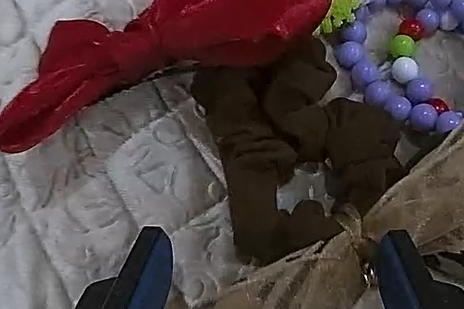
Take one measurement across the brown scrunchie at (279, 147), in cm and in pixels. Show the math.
Physical size ≈ 5.4 cm
Edges: (223, 168), (394, 120)
Apparent size = √((394 - 223)² + (168 - 120)²) = 178 px
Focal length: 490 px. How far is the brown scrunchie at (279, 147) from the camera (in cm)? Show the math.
Distance from the camera = focal length · physical size / apparent size = 490 · 5.4 / 178 = 14.9 cm
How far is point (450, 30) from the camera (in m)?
0.178
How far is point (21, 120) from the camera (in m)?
0.125
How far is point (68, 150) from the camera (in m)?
0.159
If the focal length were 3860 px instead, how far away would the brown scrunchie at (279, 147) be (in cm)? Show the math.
Distance from the camera = focal length · physical size / apparent size = 3860 · 5.4 / 178 = 117.1 cm
